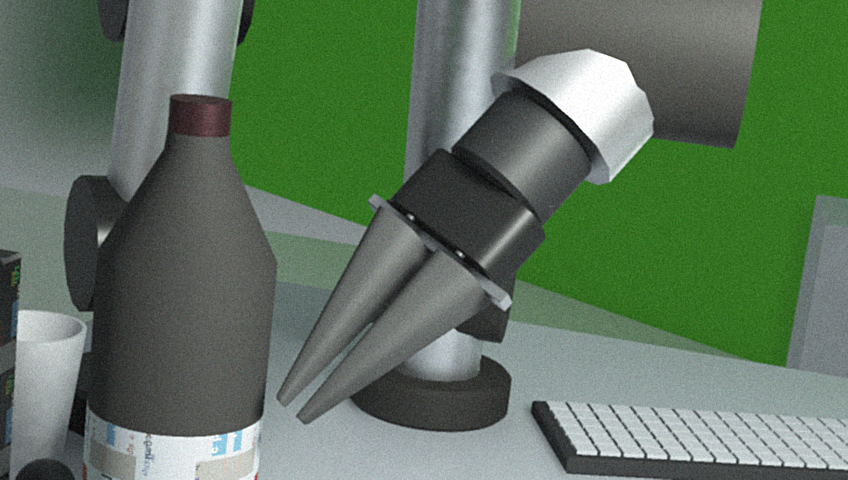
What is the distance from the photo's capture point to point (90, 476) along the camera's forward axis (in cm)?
71.2

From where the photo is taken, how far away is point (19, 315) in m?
1.047

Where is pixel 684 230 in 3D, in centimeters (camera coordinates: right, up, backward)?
(85.7, 3.1, -476.2)

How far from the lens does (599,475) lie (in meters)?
1.123

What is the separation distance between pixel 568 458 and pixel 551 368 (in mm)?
265

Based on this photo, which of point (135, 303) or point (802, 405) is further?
point (802, 405)

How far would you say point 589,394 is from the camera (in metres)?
1.314

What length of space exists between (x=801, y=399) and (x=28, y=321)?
0.727m

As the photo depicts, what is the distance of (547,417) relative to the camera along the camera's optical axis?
1.199 meters

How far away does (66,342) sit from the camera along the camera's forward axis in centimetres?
99.6

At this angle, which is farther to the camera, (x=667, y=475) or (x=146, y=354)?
(x=667, y=475)

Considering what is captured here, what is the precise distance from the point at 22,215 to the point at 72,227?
4449 mm

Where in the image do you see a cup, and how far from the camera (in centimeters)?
(44,383), 99.7 centimeters

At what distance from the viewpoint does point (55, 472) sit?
92.3 cm

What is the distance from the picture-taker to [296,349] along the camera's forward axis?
134.3 centimetres

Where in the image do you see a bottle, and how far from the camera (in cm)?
(182, 316), 67.5 cm

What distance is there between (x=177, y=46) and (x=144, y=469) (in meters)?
0.396

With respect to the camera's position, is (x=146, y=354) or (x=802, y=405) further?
(x=802, y=405)

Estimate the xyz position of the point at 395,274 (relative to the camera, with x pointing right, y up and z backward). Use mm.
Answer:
(-14, -17, -711)
